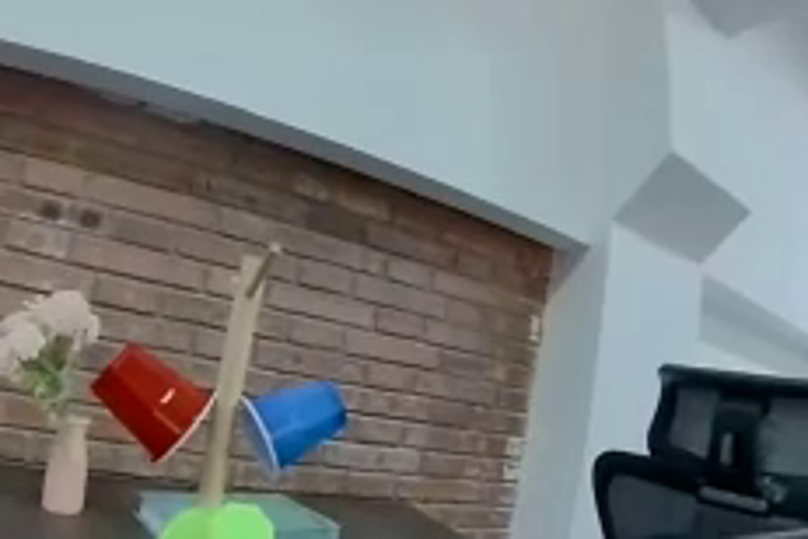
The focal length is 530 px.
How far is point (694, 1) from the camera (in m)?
1.16
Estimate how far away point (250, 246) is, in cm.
99.7
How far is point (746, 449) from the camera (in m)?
0.57
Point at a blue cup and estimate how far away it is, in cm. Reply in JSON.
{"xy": [295, 421], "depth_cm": 42.1}
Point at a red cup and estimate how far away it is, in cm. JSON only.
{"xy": [138, 386], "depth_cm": 36.7}
